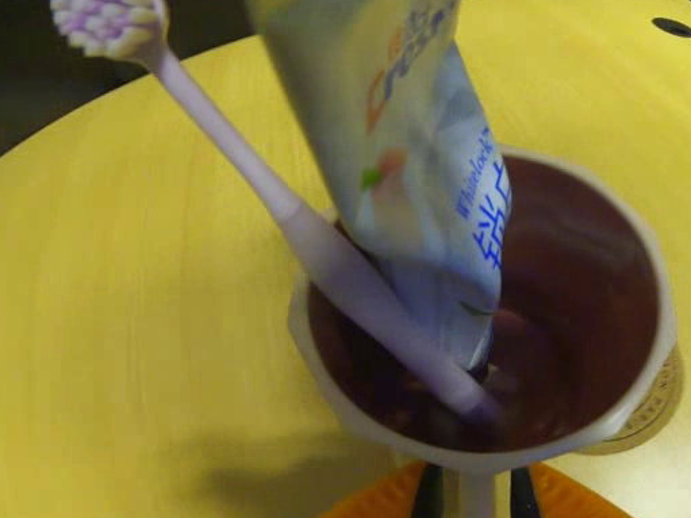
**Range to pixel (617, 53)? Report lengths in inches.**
Pixel (617, 53) sits about 11.5 inches away.

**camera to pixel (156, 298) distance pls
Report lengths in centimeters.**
About 24.9 centimeters from the camera.

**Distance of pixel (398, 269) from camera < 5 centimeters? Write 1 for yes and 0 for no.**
0

